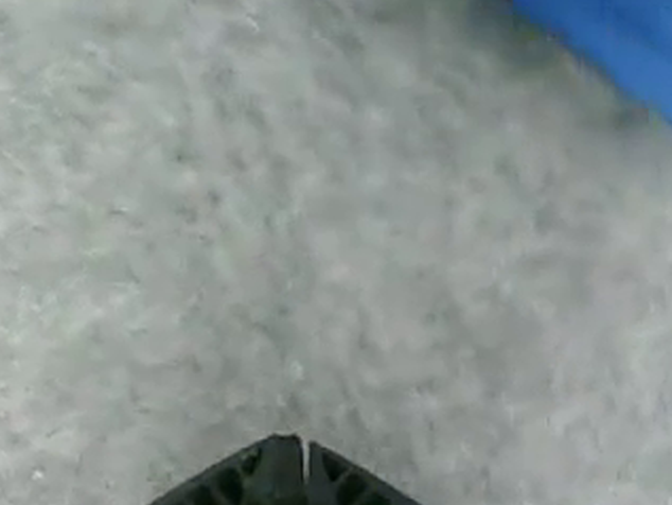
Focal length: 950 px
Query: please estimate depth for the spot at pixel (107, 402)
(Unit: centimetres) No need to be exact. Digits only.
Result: 23
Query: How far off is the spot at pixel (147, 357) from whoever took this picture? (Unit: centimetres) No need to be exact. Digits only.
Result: 23
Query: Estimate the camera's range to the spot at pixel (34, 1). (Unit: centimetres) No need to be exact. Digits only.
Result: 22
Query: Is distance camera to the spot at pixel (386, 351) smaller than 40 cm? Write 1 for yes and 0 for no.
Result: 1
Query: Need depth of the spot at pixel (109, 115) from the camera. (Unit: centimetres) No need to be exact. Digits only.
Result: 22
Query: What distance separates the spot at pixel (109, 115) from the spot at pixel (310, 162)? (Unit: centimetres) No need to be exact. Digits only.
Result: 5
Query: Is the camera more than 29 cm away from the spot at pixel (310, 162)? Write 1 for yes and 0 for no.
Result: 0
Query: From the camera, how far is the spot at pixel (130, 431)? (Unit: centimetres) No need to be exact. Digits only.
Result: 23
